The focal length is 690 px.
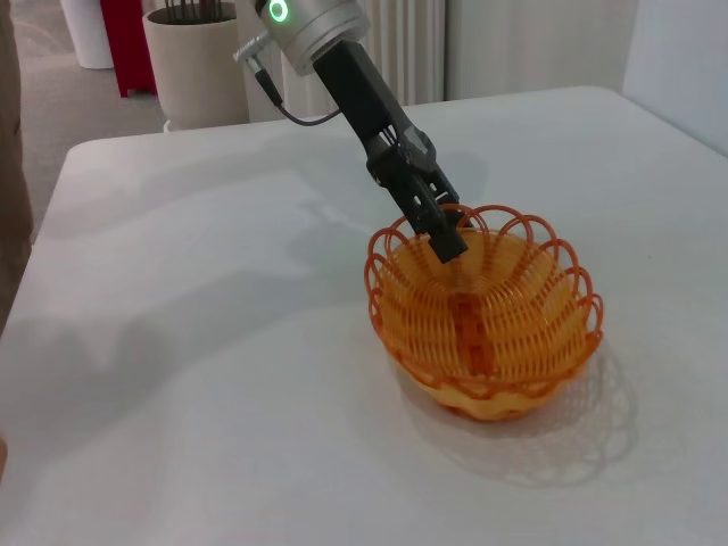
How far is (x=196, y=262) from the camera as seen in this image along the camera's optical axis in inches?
19.46

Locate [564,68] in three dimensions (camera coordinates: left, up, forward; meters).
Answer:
(-0.294, 0.313, 1.057)

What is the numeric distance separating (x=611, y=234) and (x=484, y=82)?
0.95 m

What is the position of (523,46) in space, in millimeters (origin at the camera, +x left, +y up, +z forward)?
(-260, 390, 1184)

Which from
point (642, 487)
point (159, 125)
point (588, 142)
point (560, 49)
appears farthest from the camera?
point (159, 125)

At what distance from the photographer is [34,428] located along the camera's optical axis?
360 mm

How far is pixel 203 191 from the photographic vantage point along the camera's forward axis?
0.59 metres

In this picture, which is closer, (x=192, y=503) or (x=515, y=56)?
(x=192, y=503)

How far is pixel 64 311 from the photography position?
44.9 cm

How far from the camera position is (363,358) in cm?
39.7

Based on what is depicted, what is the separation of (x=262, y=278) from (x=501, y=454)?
0.699ft

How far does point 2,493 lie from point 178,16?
1755mm

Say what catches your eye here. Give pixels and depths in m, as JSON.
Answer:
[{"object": "pale planter", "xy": [195, 57], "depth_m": 1.727}]

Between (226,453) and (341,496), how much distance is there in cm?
6.4

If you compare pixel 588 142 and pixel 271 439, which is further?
pixel 588 142

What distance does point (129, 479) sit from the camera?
1.082 feet

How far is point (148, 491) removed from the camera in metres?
0.32

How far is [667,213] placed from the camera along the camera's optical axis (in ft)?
1.74
